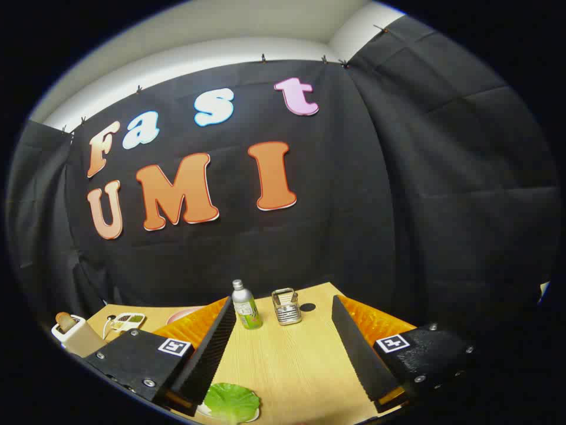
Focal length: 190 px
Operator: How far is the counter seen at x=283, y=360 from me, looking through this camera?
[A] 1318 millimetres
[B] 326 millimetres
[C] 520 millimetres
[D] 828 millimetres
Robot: [B]
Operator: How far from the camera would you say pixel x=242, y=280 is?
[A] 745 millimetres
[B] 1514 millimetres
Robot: [A]
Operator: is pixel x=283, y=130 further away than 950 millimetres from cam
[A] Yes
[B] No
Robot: [B]
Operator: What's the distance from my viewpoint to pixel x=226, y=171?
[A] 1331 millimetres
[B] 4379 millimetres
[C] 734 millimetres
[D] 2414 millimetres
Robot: [C]
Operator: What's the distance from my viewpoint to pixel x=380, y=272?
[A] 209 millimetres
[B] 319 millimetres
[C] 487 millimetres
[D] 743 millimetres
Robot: [D]
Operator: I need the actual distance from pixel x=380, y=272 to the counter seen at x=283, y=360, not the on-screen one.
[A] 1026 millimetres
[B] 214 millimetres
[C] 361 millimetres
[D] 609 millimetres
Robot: [D]
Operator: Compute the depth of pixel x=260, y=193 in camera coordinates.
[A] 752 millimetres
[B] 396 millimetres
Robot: [A]
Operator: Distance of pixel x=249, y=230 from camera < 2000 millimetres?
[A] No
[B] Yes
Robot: [B]
